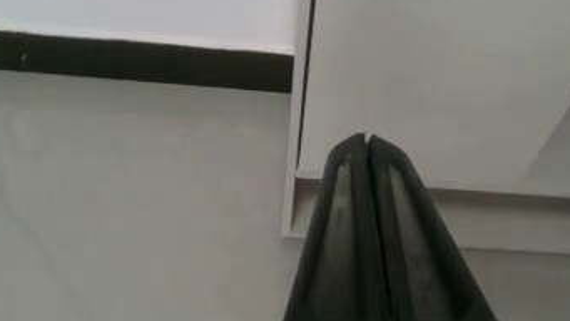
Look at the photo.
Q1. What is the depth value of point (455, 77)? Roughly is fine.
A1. ~51 cm.

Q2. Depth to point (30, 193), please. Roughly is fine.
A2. ~77 cm.

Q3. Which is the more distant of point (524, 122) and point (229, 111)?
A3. Point (229, 111).

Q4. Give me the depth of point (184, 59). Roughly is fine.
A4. ~86 cm.

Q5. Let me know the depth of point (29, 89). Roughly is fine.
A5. ~88 cm.

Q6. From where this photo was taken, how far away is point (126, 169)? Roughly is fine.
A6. ~80 cm.

